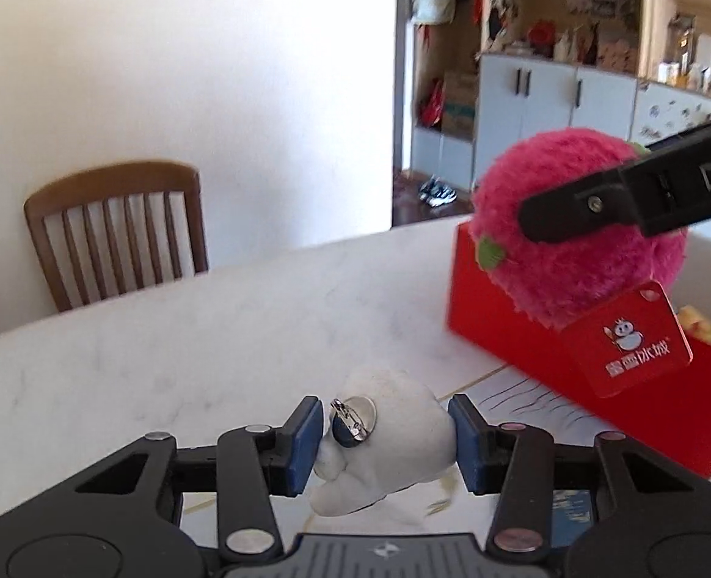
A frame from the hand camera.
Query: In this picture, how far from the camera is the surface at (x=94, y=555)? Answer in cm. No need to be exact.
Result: Depth: 5 centimetres.
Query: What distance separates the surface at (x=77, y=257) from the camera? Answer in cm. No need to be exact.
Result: About 98 centimetres from the camera.
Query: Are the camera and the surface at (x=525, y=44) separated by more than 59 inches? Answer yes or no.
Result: yes
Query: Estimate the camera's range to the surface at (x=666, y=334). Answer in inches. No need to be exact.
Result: Roughly 5 inches from the viewpoint.
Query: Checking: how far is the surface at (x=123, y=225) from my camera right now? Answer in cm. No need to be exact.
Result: About 100 centimetres from the camera.
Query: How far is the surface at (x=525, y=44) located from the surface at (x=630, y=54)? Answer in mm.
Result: Around 762 millimetres.
